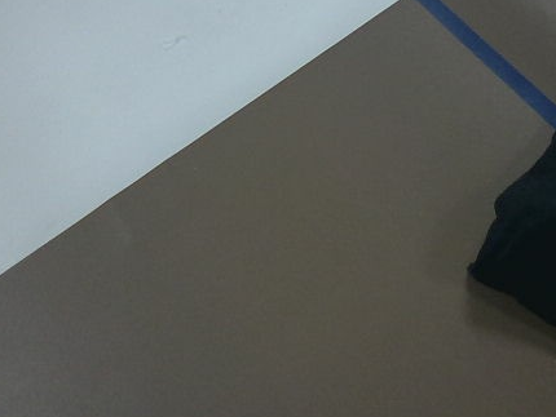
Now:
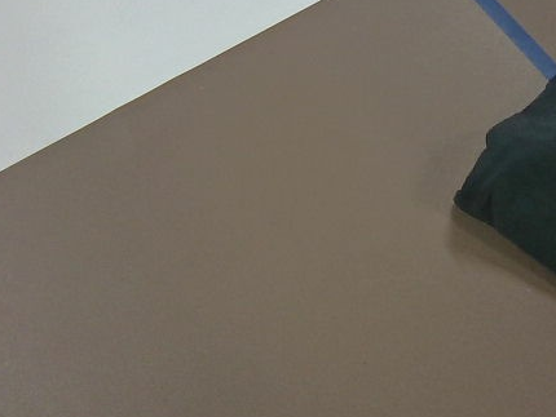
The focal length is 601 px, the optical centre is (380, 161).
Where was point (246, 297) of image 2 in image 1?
[262, 399]
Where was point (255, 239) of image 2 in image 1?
[265, 333]
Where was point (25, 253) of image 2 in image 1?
[31, 367]
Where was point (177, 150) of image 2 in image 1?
[176, 241]
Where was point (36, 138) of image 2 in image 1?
[37, 223]
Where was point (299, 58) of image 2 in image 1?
[292, 129]
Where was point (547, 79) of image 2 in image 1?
[553, 129]
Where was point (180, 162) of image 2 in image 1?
[180, 254]
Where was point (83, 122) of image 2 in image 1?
[82, 201]
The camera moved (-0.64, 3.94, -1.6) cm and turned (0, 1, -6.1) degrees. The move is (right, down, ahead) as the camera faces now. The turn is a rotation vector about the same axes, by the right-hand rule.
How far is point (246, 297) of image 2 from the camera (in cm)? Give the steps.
In image 1: (262, 399)
Lens distortion: small
Corrected for the turn = (262, 399) rotated by (0, -1, 6.1) degrees = (226, 385)
Parallax in y = 385 − 297 = 88 px
Pixels from centre = 385 − 161 = 224 px
Depth = (focal length × move down − pixels from centre × move ahead) / parallax = (601 × 3.94 − 224 × (-1.6)) / 88 = (2367.94 − (-358.4)) / 88 = 2726.34 / 88 = 31.0 cm
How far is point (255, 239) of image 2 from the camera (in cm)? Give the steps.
In image 1: (265, 333)
Lens distortion: small
Corrected for the turn = (265, 333) rotated by (0, -1, 6.1) degrees = (236, 320)
Parallax in y = 320 − 239 = 81 px
Pixels from centre = 320 − 161 = 159 px
Depth = (focal length × move down − pixels from centre × move ahead) / parallax = (601 × 3.94 − 159 × (-1.6)) / 81 = (2367.94 − (-254.4)) / 81 = 2622.34 / 81 = 32.4 cm
